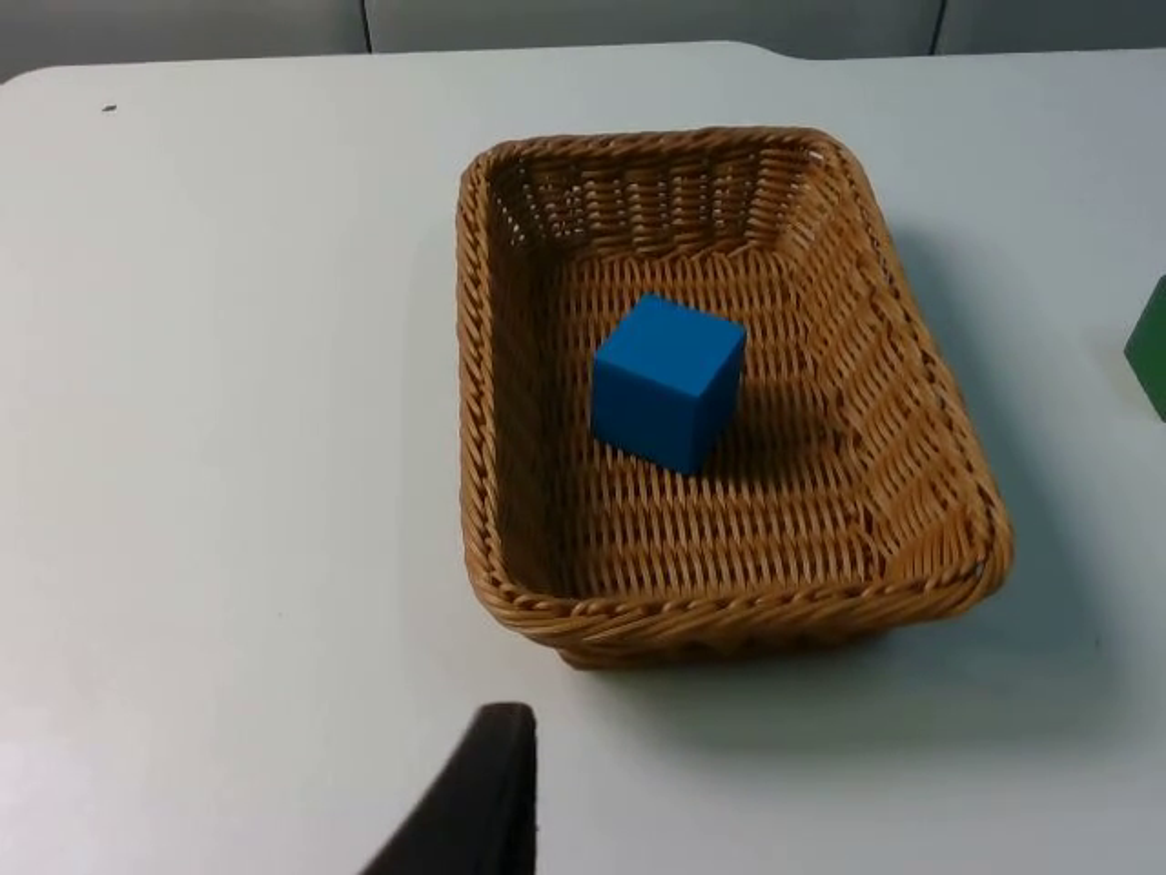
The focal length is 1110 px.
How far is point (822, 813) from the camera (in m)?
0.411
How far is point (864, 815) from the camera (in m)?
0.411
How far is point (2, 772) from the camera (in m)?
0.423
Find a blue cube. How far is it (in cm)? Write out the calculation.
Pixel: (665, 374)
Endpoints: (639, 456), (689, 308)
Size in pixels = √((689 − 639)² + (456 − 308)²) = 156 px
True size ≈ 7.0 cm
Depth = focal length × true size ÷ size in pixels = 1110 × 7.0 ÷ 156 = 49.8 cm
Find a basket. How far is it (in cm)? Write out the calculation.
Pixel: (840, 518)
Endpoints: (461, 414), (947, 367)
Size in pixels = √((947 − 461)² + (414 − 367)²) = 488 px
True size ≈ 20.2 cm
Depth = focal length × true size ÷ size in pixels = 1110 × 20.2 ÷ 488 = 45.9 cm
